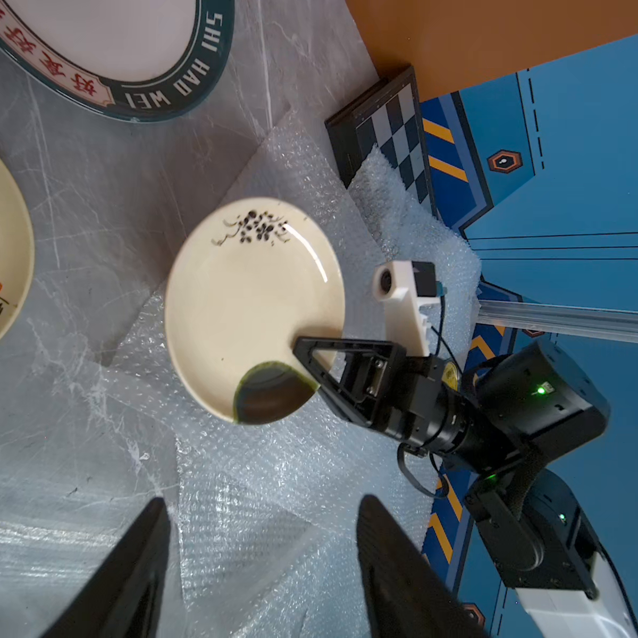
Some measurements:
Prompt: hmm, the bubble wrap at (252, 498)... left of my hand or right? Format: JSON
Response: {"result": "left"}

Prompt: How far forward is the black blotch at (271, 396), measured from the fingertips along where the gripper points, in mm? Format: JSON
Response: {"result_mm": 159}

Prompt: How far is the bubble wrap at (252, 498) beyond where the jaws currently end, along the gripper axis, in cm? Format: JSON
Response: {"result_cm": 19.7}

